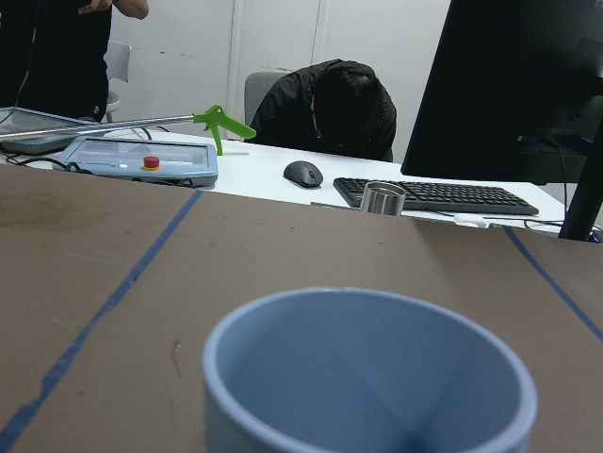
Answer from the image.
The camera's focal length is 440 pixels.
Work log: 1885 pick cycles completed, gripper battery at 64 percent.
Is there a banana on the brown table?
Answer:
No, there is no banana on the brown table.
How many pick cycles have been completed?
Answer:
1885 pick cycles
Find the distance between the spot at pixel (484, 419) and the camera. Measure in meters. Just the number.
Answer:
0.16
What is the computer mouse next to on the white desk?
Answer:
The mouse is next to a black keyboard.
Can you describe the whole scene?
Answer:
A blue-grey, open-topped round container is close to the camera on a brown surface marked with blue lines. Behind it are a shiny metal cylinder, a white desk with computer equipment, and a grey-blue device with a red button. One person in dark clothes is bent over at the desk, and another stands at the left, only partly in view.
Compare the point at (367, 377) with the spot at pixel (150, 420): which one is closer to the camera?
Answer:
point at (367, 377)
